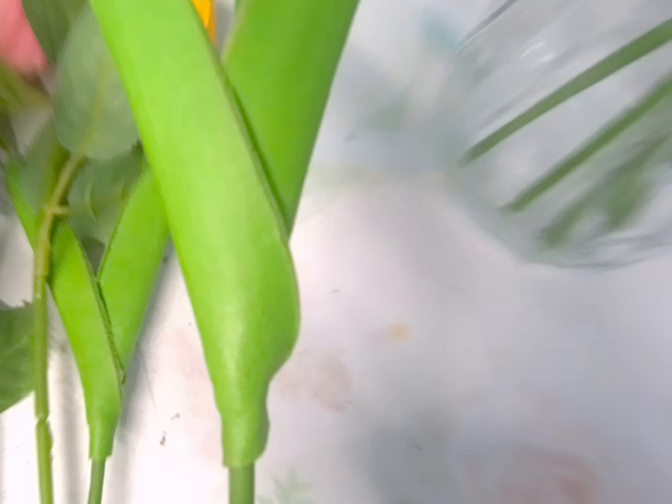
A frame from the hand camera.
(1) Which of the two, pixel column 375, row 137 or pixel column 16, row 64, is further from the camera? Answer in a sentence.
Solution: It would be pixel column 375, row 137.
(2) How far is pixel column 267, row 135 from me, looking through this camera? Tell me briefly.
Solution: About 8.4 centimetres from the camera.
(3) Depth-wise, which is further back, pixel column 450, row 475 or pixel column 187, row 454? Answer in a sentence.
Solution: Pixel column 450, row 475 is farther.
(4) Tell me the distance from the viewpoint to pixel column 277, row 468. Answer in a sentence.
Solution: The depth is 17.0 centimetres.
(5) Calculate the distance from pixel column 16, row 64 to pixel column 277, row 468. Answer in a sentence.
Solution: It comes to 17.0 centimetres.
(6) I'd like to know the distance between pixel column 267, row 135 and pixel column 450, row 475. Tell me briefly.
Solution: Somewhere around 16.0 centimetres.
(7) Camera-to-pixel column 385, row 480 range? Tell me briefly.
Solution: Roughly 18.3 centimetres.
